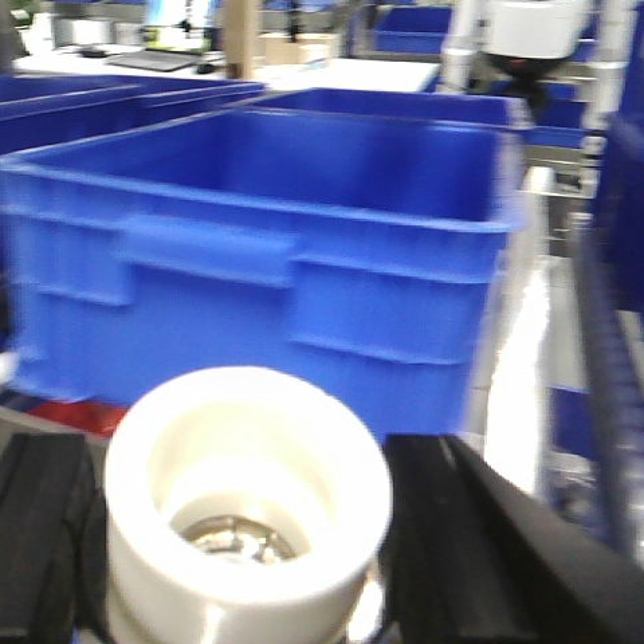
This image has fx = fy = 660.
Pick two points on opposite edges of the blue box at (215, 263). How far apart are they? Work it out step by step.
Actual span ~ 30.9 cm
Endpoints: (7, 247), (488, 285)
Apparent span = sqrt((488 - 7)**2 + (285 - 247)**2) = 482 px
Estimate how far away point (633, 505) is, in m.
0.449
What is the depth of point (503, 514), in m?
0.088
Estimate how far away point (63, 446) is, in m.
0.106
